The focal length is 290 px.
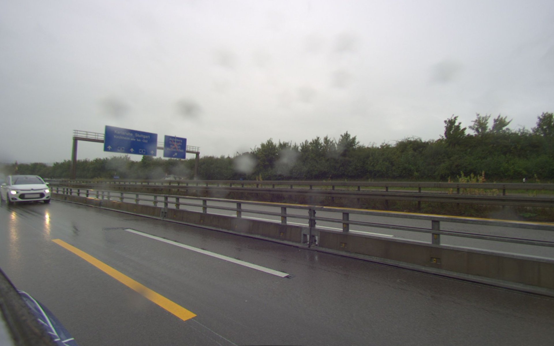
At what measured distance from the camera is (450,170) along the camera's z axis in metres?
32.1

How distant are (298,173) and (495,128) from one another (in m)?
25.3

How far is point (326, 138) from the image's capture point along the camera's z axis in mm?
45138

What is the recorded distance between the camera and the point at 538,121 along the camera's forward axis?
95.8 ft

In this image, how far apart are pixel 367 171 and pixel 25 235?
3690cm

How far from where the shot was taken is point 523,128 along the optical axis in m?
30.9

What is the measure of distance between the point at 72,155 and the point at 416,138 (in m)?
51.1

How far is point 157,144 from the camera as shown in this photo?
54844 mm

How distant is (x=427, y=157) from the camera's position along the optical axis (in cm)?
3454

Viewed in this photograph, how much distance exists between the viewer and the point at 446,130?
1371 inches

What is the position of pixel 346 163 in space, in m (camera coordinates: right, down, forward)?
(10.23, -1.18, 40.10)

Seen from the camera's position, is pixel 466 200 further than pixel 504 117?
No

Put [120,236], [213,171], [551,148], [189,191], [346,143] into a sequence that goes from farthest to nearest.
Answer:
1. [213,171]
2. [120,236]
3. [346,143]
4. [551,148]
5. [189,191]

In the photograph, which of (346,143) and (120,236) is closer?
(346,143)

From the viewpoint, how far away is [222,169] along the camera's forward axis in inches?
2273

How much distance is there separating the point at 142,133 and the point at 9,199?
39113mm

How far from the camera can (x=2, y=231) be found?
7791 millimetres

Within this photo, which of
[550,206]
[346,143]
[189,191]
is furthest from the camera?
[346,143]

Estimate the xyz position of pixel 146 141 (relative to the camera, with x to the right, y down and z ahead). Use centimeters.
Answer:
(-2342, -557, 5338)

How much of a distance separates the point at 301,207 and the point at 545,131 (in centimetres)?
2992

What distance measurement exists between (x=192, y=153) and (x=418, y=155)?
43890 mm

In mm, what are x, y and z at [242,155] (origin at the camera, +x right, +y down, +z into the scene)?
(-6157, -3246, 58560)
